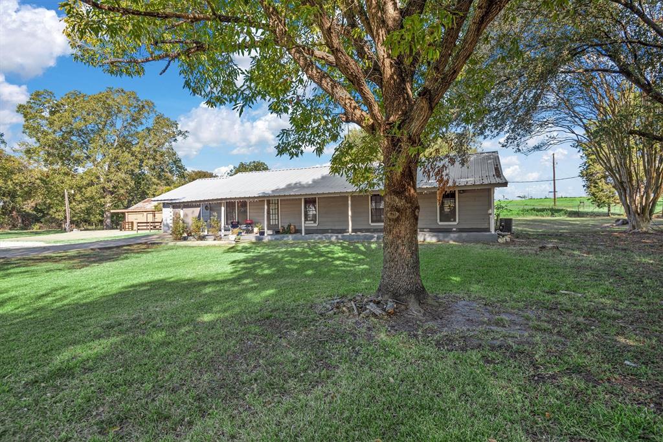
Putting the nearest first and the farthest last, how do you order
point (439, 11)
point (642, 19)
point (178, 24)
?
point (439, 11), point (178, 24), point (642, 19)

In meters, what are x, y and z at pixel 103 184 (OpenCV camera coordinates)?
(-25.20, -4.09, 33.94)

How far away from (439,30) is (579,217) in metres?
36.3

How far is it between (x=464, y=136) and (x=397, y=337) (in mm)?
8491

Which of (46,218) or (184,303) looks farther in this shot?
(46,218)

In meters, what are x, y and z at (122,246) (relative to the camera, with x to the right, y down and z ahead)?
(-10.35, 1.28, 15.19)

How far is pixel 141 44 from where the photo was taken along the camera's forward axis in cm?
513

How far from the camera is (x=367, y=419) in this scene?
2164 millimetres

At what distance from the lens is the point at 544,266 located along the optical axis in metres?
7.43

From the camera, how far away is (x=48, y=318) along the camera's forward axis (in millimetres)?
4699

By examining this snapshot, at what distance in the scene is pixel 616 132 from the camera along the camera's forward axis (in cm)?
1035

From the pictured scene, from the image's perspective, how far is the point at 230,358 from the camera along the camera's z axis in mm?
3152

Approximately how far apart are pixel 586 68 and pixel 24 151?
46125 mm

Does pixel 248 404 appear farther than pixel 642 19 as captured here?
No

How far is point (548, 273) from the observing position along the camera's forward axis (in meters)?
6.69

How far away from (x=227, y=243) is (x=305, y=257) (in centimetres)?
696

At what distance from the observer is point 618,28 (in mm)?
8180

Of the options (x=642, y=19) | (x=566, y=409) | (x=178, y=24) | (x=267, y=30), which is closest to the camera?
(x=566, y=409)

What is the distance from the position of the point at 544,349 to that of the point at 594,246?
9754 mm

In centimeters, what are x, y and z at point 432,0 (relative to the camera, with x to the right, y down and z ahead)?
(119, -262, 363)

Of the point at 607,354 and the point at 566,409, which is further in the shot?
the point at 607,354

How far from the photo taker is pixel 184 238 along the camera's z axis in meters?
18.2

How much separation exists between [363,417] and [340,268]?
5795mm
